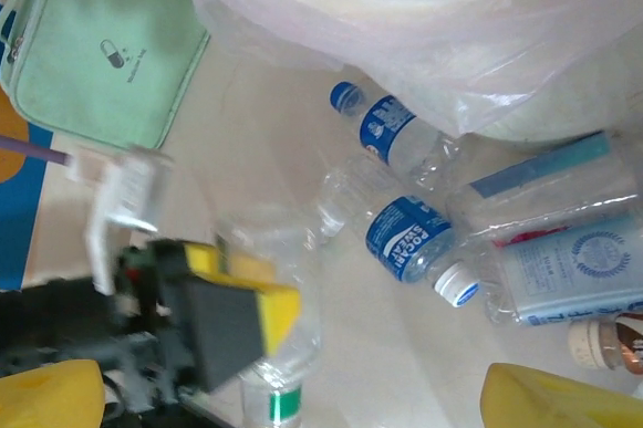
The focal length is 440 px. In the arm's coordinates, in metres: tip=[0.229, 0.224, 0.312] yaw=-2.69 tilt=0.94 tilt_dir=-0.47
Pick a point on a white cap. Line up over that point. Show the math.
White cap: pixel (457, 285)
Going straight down, the gripper lands at: (552, 346)
Gap right in the picture ≈ -0.049 m
Gap up in the picture ≈ 0.045 m
Picture right, in the arm's axes = (cos(yaw), sin(yaw)) = (cos(-2.69), sin(-2.69)) = (-0.900, -0.436)
Picture up, in the arm's axes = (-sin(yaw), cos(yaw)) = (0.436, -0.900)
Move = gap right * picture right + gap up * picture up = -0.049 * (-0.900, -0.436) + 0.045 * (0.436, -0.900) = (0.064, -0.019) m
New position = tip + move = (0.229, 0.224) + (0.064, -0.019) = (0.293, 0.205) m
Distance to move = sqrt(0.064^2 + (-0.019)^2) = 0.067 m
Lined up before moving (within 0.02 m)? 0.067 >= 0.02, so no
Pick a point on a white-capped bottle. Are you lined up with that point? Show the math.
White-capped bottle: pixel (405, 232)
Going straight down, the gripper lands at: (552, 346)
Gap right in the picture ≈ -0.079 m
Gap up in the picture ≈ 0.086 m
Picture right, in the arm's axes = (cos(yaw), sin(yaw)) = (cos(-2.69), sin(-2.69)) = (-0.900, -0.436)
Picture up, in the arm's axes = (-sin(yaw), cos(yaw)) = (0.436, -0.900)
Move = gap right * picture right + gap up * picture up = -0.079 * (-0.900, -0.436) + 0.086 * (0.436, -0.900) = (0.109, -0.043) m
New position = tip + move = (0.229, 0.224) + (0.109, -0.043) = (0.338, 0.181) m
Distance to move = sqrt(0.109^2 + (-0.043)^2) = 0.117 m
Lined up (within 0.02 m)? 0.117 >= 0.02, so no
